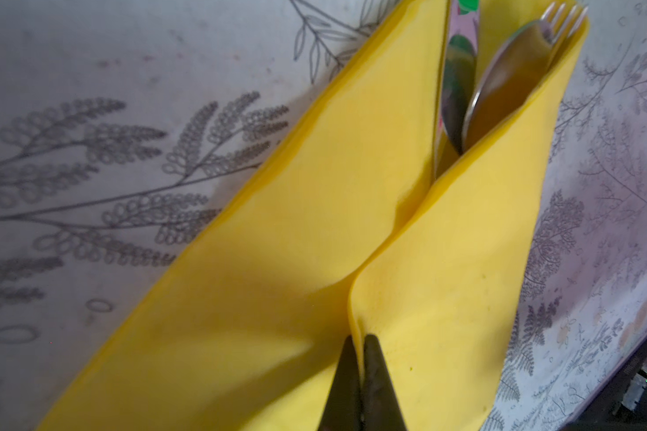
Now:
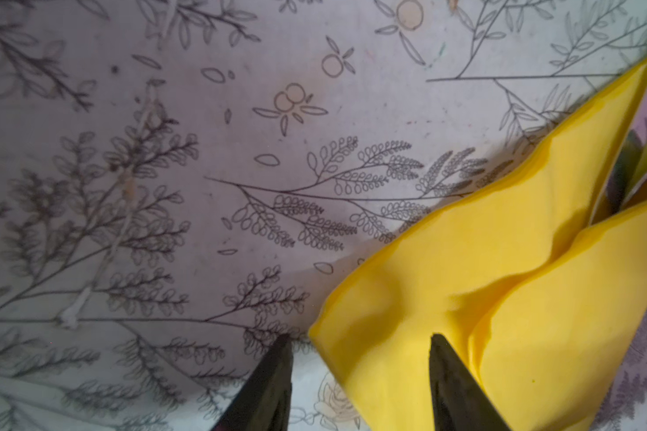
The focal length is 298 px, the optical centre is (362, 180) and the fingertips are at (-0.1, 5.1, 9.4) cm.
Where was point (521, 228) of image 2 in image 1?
[357, 193]
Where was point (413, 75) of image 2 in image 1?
out of view
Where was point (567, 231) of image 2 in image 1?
[415, 193]
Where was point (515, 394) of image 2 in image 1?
[402, 386]
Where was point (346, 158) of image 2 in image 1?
out of view
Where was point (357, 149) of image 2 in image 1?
out of view
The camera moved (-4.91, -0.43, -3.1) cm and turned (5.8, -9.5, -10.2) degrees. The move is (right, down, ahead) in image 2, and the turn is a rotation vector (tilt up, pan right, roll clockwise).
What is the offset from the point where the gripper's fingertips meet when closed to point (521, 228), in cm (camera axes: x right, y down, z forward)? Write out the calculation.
In image 1: (357, 193)
Lens distortion: small
Without the rotation = (357, 193) rotated by (-5.8, 9.5, 10.2) degrees = (402, 227)
Shift in x = 402 - 521 = -119 px
Pixels from centre = 402 - 362 = 40 px
Depth = (focal length × move right - pixels from centre × move ahead) / shift = (298 × (-4.91) - 40 × (-3.1)) / (-119) = (-1463.18 - (-124)) / (-119) = -1339.18 / (-119) = 11.3 cm
Right of the camera = (x - centre x) × depth / focal length = (521 - 362) × 11.3 / 298 = 6.0 cm
Down from the camera = (y - centre y) × depth / focal length = (228 - 180) × 11.3 / 298 = 1.8 cm
Offset = (right, down, depth) - fingertips = (6.0, 1.8, 11.3) - (-0.1, 5.1, 9.4) = (6.1, -3.3, 1.9) cm
Between the fingers? no
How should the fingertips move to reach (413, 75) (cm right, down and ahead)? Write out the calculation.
In image 1: out of view, so can't triangulate
Estimated depth ≈ 9.2 cm
Right of the camera ≈ 1.6 cm
Down from the camera ≈ -3.0 cm
Offset = (right, down, depth) - fingertips = (1.6, -3.0, 9.2) - (-0.1, 5.1, 9.4) = (1.7, -8.1, -0.2) cm
Between the fingers? no
